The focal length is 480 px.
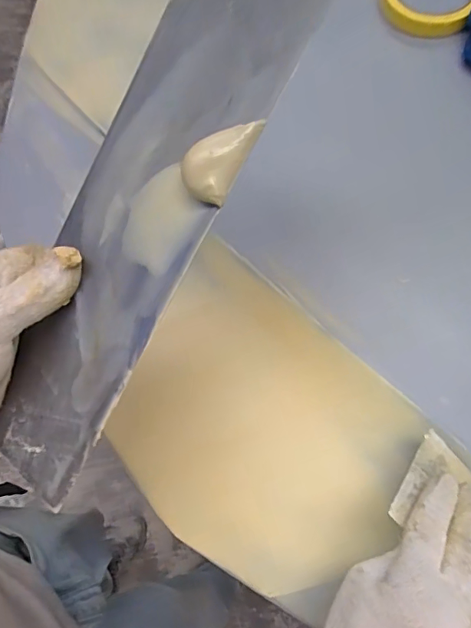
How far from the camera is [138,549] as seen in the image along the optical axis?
122.6cm

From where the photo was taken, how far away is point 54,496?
278 millimetres

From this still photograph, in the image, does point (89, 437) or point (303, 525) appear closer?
point (89, 437)

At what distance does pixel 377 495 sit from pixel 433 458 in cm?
6.2

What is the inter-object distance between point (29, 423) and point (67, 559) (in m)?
0.382

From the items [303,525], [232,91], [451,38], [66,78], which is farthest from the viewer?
[66,78]

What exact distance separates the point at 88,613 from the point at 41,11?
691 mm

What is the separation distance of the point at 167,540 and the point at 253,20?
1.270 metres

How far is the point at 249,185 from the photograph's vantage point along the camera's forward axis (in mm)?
479

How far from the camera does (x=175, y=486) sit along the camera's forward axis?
0.407 m

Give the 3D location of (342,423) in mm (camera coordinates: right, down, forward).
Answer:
(92, 95, 398)

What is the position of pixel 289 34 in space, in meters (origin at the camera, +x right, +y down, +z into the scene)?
(0.027, -0.135, 0.249)

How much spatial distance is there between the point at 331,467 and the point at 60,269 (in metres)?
0.263

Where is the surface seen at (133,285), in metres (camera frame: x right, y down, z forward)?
(-0.057, -0.014, 0.273)

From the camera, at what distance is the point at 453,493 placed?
0.310 m

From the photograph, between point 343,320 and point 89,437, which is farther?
point 343,320

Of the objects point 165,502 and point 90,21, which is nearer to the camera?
point 165,502

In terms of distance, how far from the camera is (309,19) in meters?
0.243

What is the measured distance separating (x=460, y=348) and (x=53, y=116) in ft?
1.699

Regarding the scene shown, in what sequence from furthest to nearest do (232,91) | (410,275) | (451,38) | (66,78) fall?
(66,78) → (410,275) → (451,38) → (232,91)

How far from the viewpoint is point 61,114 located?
533 millimetres

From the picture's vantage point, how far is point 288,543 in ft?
1.238

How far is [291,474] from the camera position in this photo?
39.9cm
